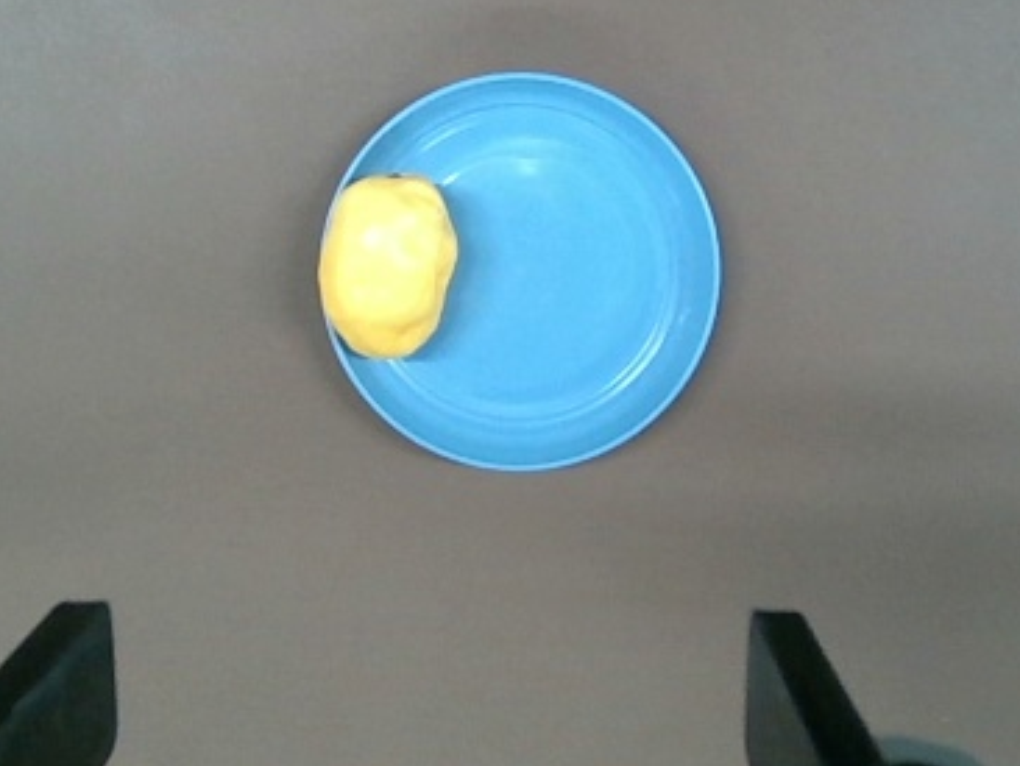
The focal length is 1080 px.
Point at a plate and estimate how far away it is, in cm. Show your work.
Location: (581, 305)
Opposite edges: (517, 470), (540, 72)
Apparent span = √((540 - 517)² + (470 - 72)²) = 399 px
Actual span ≈ 19.7 cm
Distance = focal length × actual span / apparent span = 1080 × 19.7 / 399 = 53.3 cm
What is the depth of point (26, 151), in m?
0.545
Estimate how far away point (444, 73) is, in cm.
54.4
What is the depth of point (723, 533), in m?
0.555
